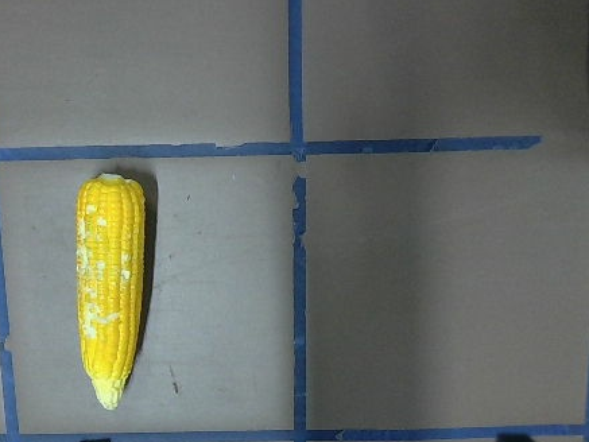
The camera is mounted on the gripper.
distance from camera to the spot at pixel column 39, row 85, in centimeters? I'd estimate 45cm.
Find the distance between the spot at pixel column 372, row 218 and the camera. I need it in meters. The spot at pixel column 372, row 218 sits about 0.49m away.
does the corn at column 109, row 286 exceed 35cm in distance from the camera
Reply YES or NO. YES
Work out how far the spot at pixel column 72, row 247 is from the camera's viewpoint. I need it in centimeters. Maybe 48cm.
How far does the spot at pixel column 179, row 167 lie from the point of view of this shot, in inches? The camera is 19in from the spot at pixel column 179, row 167.
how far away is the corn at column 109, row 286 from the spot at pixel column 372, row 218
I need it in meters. Straight line: 0.20m.
